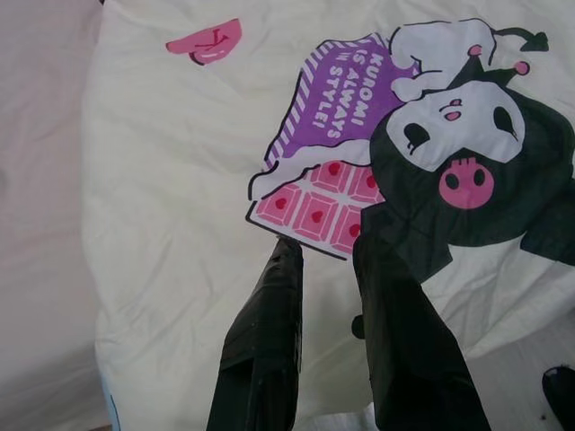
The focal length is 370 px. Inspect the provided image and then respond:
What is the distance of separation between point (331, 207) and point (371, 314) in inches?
6.81

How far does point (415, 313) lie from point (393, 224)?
183 mm

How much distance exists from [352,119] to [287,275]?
0.205 metres

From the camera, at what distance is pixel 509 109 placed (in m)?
0.261

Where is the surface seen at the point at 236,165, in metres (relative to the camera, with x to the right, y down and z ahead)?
(-0.040, -0.037, 0.270)

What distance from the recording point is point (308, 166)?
0.855 ft

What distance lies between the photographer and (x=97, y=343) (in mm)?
253

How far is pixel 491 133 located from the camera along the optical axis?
25.6cm

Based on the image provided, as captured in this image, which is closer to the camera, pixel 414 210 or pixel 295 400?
pixel 295 400

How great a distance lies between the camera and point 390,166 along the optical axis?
254 mm

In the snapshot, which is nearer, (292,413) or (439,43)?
(292,413)

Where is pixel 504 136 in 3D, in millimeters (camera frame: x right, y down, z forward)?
(149, -55, 256)

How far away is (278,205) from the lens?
0.854ft

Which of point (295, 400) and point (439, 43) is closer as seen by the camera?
point (295, 400)

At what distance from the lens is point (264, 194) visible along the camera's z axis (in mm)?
263

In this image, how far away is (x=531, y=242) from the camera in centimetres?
25.4

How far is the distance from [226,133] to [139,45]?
0.482 feet

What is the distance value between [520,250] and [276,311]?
0.796 ft

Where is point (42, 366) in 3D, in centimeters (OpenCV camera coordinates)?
(-24.3, 14.7, 35.6)

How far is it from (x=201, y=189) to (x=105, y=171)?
0.083 m

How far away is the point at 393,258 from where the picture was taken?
0.089m
